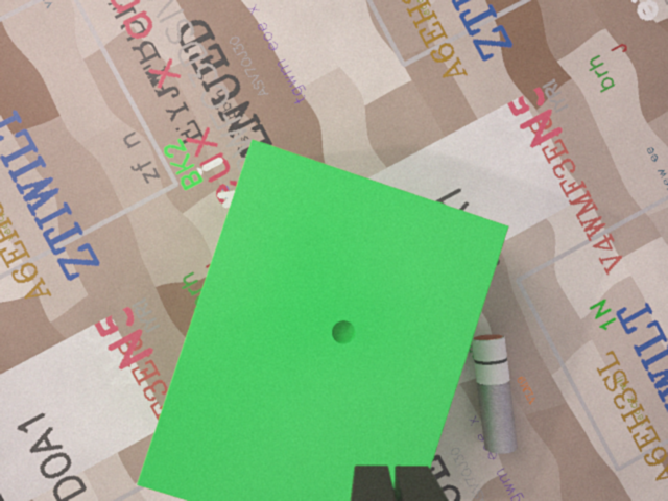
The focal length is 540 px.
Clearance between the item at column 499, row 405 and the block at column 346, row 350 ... 14 millimetres
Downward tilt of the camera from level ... 87°
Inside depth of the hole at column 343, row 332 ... 5 millimetres
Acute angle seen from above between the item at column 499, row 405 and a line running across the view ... 83°
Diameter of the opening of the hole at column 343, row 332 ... 9 millimetres
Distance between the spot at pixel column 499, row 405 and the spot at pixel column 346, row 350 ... 83 millimetres
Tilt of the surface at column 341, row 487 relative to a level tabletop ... 0°
